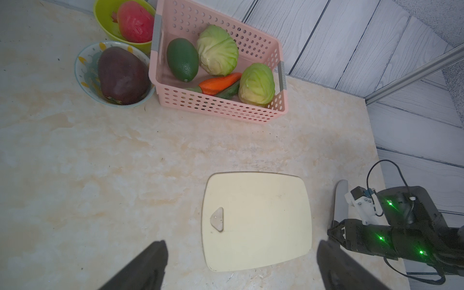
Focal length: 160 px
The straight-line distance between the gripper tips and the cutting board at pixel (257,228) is 30.6 cm.
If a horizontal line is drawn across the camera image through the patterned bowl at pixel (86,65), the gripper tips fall below it.
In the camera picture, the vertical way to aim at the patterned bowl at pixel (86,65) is up.
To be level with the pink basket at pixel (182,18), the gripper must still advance 39.5 cm.
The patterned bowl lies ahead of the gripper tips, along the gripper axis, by 24.4 cm.
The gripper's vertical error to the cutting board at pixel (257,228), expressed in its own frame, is 23.3 cm down.
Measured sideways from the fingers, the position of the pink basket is 11.9 cm to the left.
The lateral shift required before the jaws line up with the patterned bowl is 25.3 cm to the left.
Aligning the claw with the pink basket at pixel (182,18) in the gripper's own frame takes 11.9 cm to the left and 17.0 cm up.
